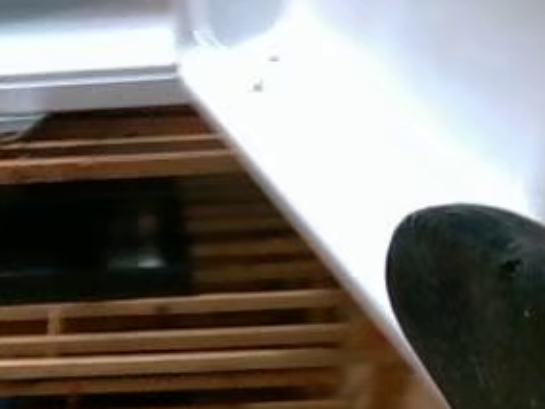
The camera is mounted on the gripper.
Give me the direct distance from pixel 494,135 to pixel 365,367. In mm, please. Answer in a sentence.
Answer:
The Euclidean distance from pixel 494,135 to pixel 365,367 measures 453 millimetres.
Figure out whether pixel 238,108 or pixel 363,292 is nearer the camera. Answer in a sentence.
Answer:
Depth-wise, of pixel 363,292 and pixel 238,108, the nearer is pixel 363,292.
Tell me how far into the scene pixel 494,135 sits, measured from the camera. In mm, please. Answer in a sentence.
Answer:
The camera sees pixel 494,135 at a depth of 280 millimetres.
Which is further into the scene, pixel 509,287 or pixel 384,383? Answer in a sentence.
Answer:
In terms of distance to the camera, between pixel 509,287 and pixel 384,383 the larger belongs to pixel 384,383.
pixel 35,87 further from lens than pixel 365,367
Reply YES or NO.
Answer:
NO
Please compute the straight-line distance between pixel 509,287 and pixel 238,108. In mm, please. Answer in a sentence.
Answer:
In the real scene, pixel 509,287 and pixel 238,108 are separated by 309 millimetres, point to point.
